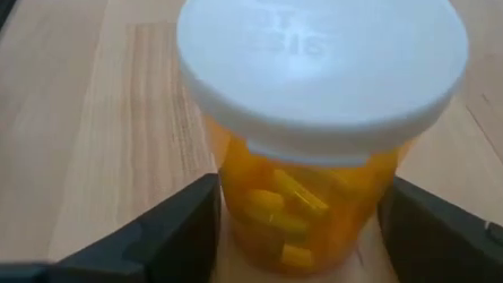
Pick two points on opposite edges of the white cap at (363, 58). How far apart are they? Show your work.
Actual size ~ 4.2 cm
Edge pixels: (181, 58), (466, 58)
Apparent size = 466 - 181 = 285 px
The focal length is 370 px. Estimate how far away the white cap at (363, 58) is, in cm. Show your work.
Distance = focal length * actual size / apparent size = 370 * 4.2 / 285 = 5.5 cm
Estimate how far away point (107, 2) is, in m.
0.175
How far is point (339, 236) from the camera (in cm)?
8.4
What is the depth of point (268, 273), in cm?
9.5
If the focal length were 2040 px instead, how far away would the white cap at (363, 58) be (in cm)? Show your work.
Distance = focal length * actual size / apparent size = 2040 * 4.2 / 285 = 30.1 cm
